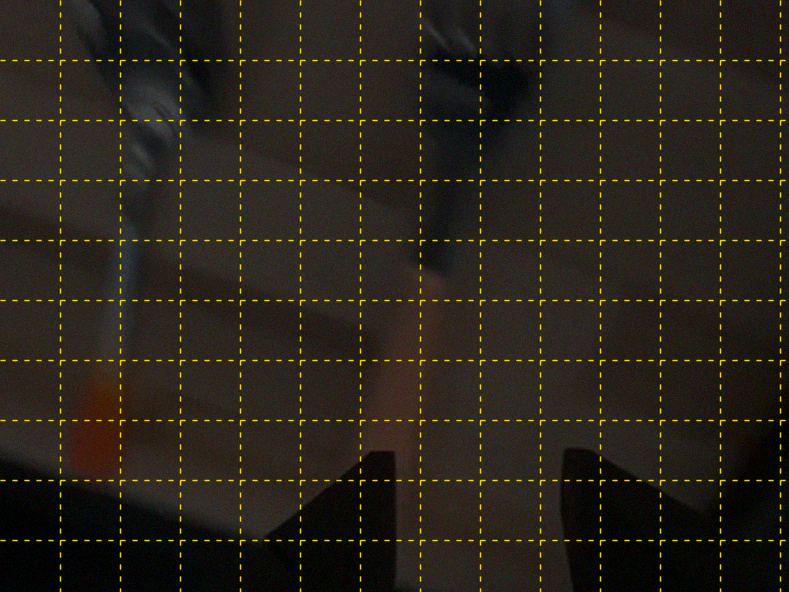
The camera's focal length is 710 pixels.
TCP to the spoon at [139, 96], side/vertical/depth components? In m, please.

0.077 to the left, then 0.055 up, then 0.081 forward

